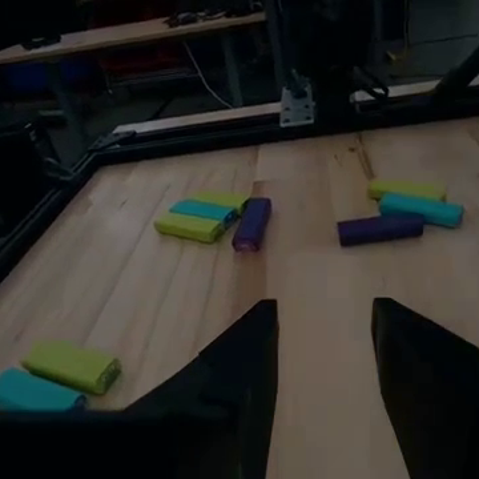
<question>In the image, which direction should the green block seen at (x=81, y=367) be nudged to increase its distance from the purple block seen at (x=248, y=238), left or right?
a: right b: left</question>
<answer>b</answer>
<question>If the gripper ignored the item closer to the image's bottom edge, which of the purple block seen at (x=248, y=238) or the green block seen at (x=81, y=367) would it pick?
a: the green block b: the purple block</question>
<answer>b</answer>
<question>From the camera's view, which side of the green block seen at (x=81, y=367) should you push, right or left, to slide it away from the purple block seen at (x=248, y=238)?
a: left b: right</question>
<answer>b</answer>
